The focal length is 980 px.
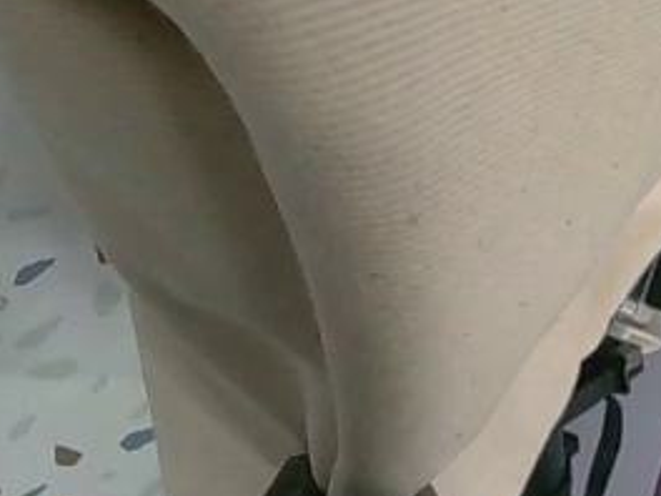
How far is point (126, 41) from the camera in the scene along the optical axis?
0.103m

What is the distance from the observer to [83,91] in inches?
4.14

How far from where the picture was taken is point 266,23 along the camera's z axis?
3.82 inches

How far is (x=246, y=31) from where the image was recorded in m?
0.097

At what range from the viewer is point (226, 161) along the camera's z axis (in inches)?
4.43

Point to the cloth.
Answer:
(474, 68)

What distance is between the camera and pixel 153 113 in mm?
108

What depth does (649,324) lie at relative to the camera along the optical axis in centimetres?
36.3

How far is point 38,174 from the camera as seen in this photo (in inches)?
9.18
